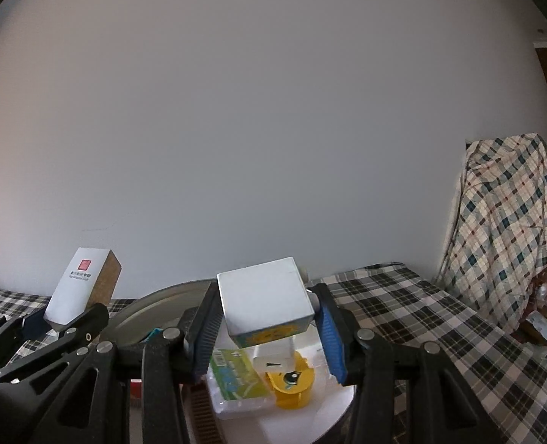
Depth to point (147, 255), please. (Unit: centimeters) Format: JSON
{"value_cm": 34.7}

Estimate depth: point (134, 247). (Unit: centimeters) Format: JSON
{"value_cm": 33.9}

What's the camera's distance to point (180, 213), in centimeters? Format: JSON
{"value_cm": 34.5}

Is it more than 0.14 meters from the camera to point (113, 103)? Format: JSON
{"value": true}

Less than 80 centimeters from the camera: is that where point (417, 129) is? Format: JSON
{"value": true}

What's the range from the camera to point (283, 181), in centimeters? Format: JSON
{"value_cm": 36.7}

